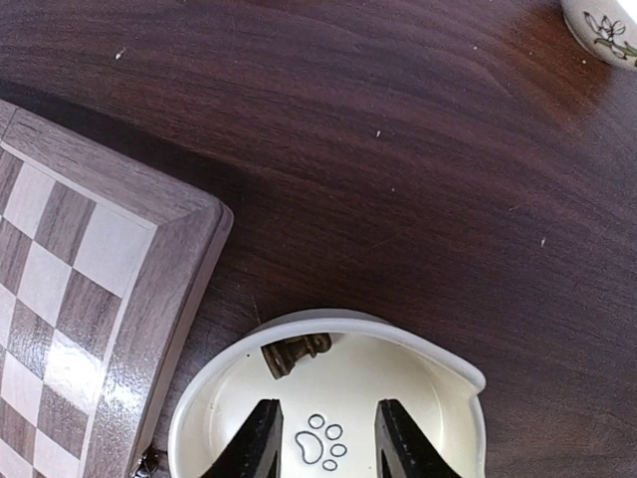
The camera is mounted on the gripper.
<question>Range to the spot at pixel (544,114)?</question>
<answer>about 0.167m</answer>
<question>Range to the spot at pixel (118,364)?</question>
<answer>about 0.116m</answer>
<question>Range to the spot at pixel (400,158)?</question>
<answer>about 0.158m</answer>
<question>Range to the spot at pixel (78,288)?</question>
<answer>about 0.118m</answer>
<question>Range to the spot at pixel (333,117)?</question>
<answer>about 0.158m</answer>
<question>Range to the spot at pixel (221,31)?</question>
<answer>about 0.161m</answer>
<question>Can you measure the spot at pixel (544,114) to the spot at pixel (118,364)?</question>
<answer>about 0.261m</answer>
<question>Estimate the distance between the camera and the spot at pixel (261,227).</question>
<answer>about 0.150m</answer>
